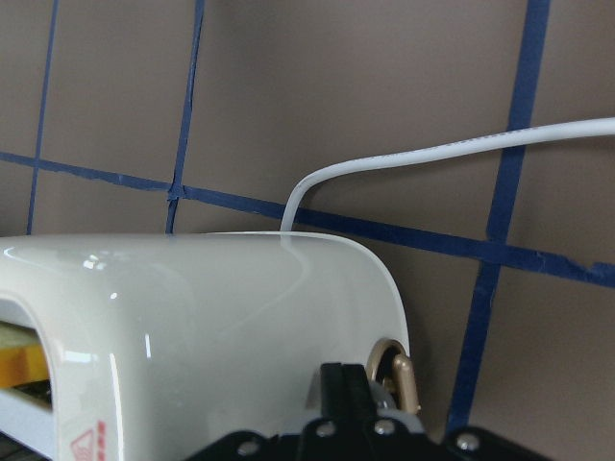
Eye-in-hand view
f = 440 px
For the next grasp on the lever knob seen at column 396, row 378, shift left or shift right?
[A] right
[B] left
[A]

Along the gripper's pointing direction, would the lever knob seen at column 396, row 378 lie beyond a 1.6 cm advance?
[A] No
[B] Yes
[B]

